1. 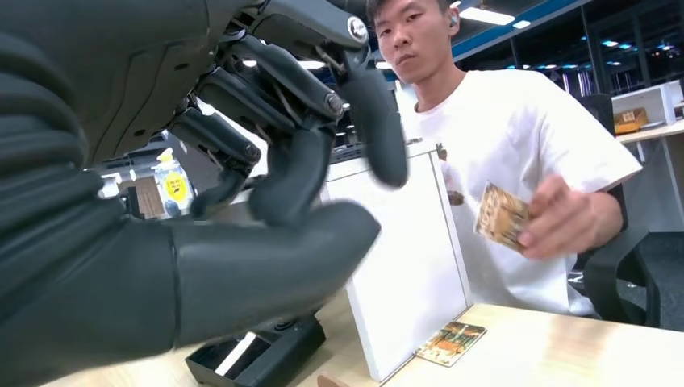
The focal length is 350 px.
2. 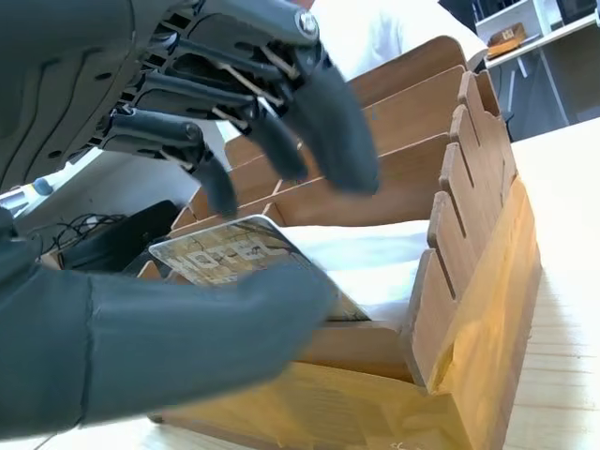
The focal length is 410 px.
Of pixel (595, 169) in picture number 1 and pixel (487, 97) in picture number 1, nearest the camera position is pixel (595, 169) in picture number 1.
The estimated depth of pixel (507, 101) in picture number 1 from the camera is 0.64m.
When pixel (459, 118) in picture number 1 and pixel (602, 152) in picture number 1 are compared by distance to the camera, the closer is pixel (602, 152) in picture number 1.
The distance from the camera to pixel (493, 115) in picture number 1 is 0.65m.
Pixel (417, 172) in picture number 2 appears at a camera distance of 0.16m.
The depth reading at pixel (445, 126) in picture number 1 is 0.71m.
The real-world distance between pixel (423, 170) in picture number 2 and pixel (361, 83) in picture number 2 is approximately 0.09m.
